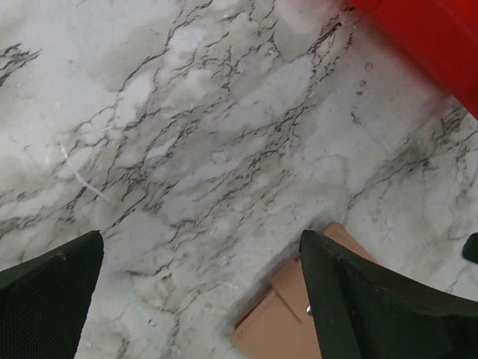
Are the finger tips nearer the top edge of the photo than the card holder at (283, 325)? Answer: yes
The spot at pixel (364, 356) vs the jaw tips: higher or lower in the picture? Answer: lower
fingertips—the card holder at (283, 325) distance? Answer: 0.112m
